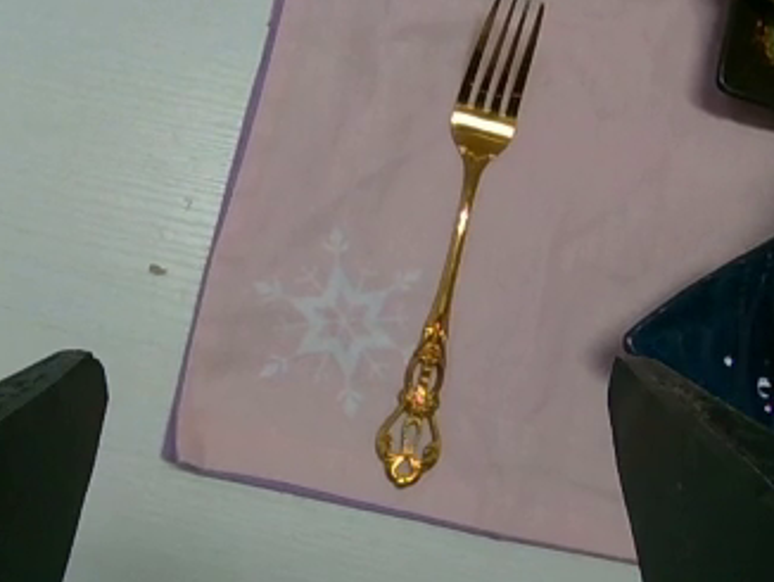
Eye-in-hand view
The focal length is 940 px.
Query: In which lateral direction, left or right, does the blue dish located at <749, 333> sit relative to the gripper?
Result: right
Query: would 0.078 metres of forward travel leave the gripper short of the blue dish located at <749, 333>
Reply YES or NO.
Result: YES
